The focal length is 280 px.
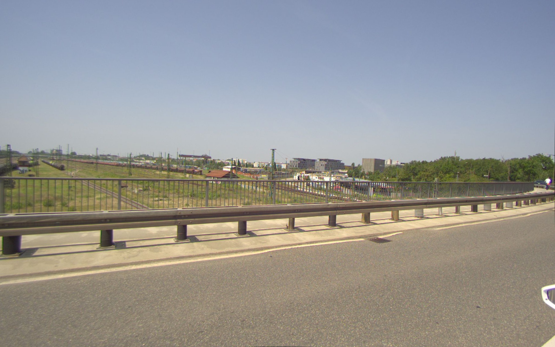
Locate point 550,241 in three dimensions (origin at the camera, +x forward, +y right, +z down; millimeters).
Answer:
(6916, 6576, 1539)

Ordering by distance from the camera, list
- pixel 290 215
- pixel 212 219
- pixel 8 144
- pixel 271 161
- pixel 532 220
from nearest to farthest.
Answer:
1. pixel 212 219
2. pixel 290 215
3. pixel 532 220
4. pixel 8 144
5. pixel 271 161

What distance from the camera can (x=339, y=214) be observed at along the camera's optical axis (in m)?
9.20

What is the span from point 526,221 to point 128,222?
12660 mm

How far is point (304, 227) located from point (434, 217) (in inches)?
203

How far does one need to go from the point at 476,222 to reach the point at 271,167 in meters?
69.0

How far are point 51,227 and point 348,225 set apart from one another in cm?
638

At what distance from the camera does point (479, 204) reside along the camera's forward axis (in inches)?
545

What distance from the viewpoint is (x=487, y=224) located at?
9.21 m

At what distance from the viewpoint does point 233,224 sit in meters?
7.13

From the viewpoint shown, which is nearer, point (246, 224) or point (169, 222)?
point (169, 222)

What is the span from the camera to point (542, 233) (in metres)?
7.95

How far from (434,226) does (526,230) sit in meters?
2.46

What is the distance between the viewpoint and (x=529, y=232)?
8.11 meters

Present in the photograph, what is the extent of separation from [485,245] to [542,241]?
1.82m

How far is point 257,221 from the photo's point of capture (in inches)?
298

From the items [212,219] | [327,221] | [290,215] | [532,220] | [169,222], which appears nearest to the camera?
[169,222]

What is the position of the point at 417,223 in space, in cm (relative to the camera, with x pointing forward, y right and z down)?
(865, 420, 142)

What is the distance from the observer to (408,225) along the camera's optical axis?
8327 millimetres

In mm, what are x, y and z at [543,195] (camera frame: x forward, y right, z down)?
(19102, 17692, 1295)

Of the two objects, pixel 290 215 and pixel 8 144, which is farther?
pixel 8 144

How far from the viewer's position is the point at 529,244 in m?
6.58

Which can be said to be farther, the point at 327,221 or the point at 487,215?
the point at 487,215
